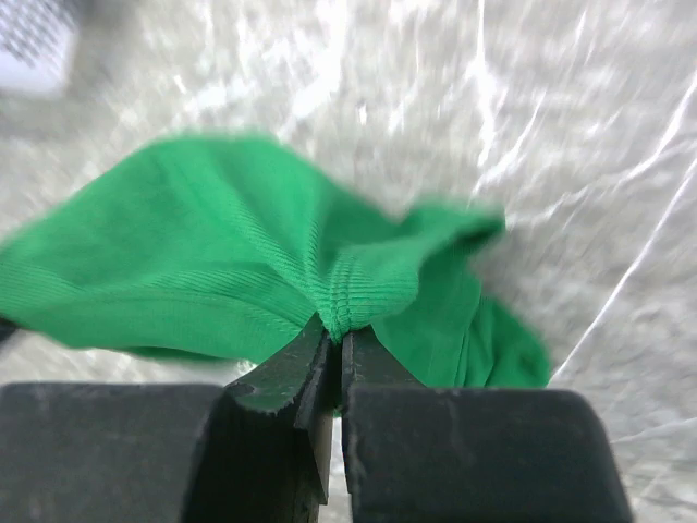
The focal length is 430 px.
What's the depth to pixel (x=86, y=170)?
It's 40.4 cm away.

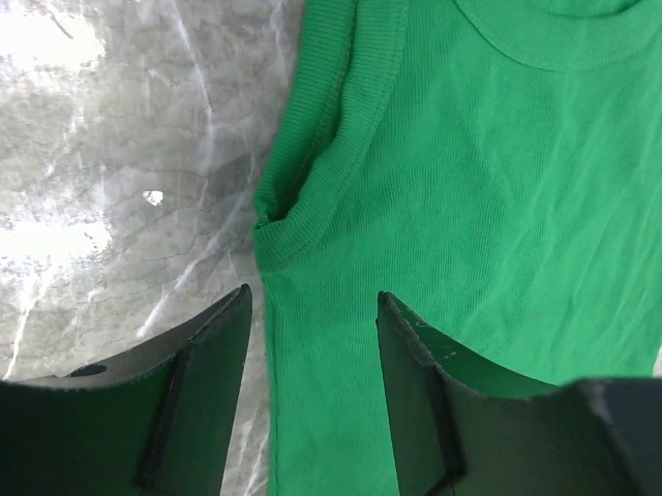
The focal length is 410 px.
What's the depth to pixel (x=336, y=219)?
It's 19.4 cm away.

